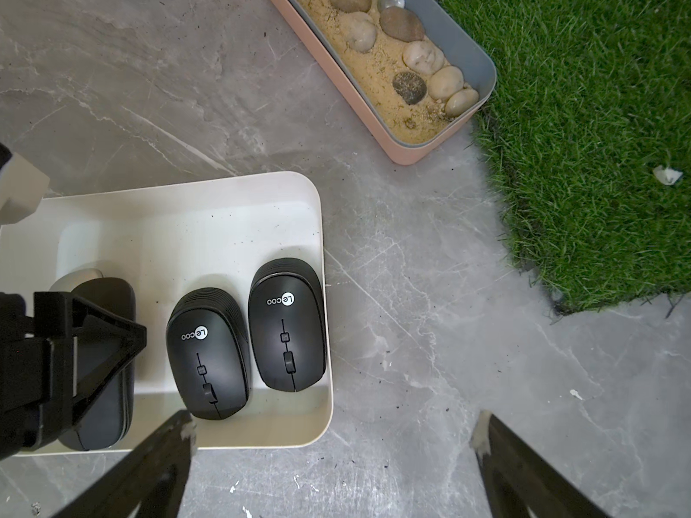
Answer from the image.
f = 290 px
Measured from the fingertips in the gripper frame, the small white scrap @ <666, 175> lies 24.3 cm right, 4.4 cm up and 15.4 cm forward.
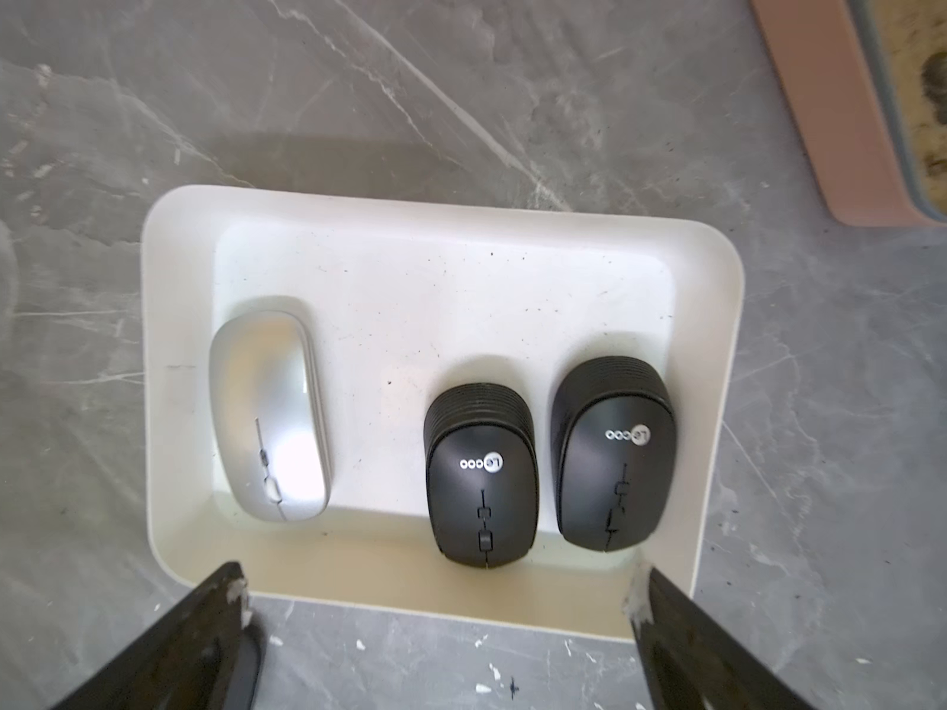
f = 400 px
Measured from the fingertips in the gripper frame, the pink tray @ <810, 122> lies 17.6 cm right, 9.6 cm up and 15.4 cm forward.
